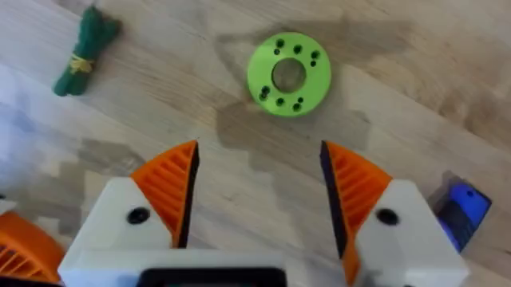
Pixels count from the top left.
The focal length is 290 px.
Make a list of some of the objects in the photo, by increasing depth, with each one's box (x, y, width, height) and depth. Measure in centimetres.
green plastic ring: [248, 33, 83, 84]; 30.1 cm
green string bundle: [53, 6, 68, 90]; 30.3 cm
blue and black device: [437, 182, 55, 70]; 32.9 cm

